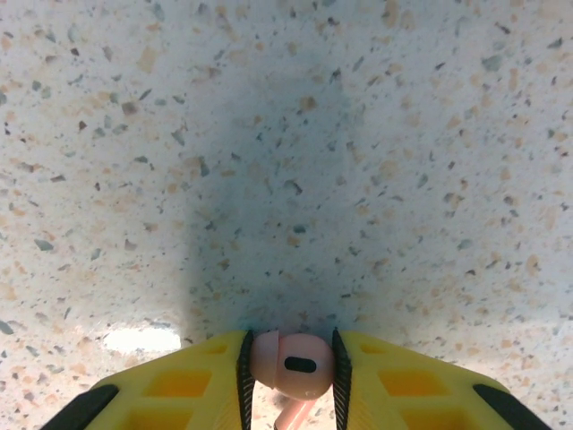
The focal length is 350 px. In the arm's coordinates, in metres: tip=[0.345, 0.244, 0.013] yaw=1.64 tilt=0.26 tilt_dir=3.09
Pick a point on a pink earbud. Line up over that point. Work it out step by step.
Pink earbud: pixel (293, 363)
Where the gripper would land: (292, 348)
Offset right in the image ≈ -0.001 m
Offset up in the image ≈ 0.001 m
Image right, in the arm's axes = (cos(yaw), sin(yaw)) = (cos(1.64), sin(1.64)) = (-0.069, 0.998)
Image up, in the arm's axes = (-sin(yaw), cos(yaw)) = (-0.998, -0.069)
Move = offset right * image right + offset up * image up = -0.001 * (-0.069, 0.998) + 0.001 * (-0.998, -0.069) = (-0.001, -0.001) m
Target = tip + move = (0.345, 0.244) + (-0.001, -0.001) = (0.344, 0.243) m
Distance to move = sqrt((-0.001)^2 + (-0.001)^2) = 0.001 m
Lined up already (within 0.02 m)? 0.001 < 0.02, so yes
